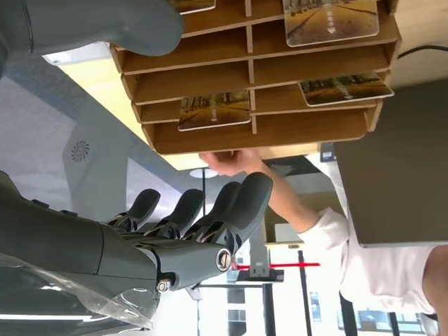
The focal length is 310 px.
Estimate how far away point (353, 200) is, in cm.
31.1
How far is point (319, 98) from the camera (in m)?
0.200
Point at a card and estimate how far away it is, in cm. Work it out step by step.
Position in the image: (214, 110)
Edges: (180, 114), (249, 106)
Span in pixels = √((249 − 180)² + (114 − 106)²) = 69 px
Physical span ≈ 5.0 cm
Distance = focal length × physical span ÷ span in pixels = 310 × 5.0 ÷ 69 = 22.5 cm
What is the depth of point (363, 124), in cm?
24.4
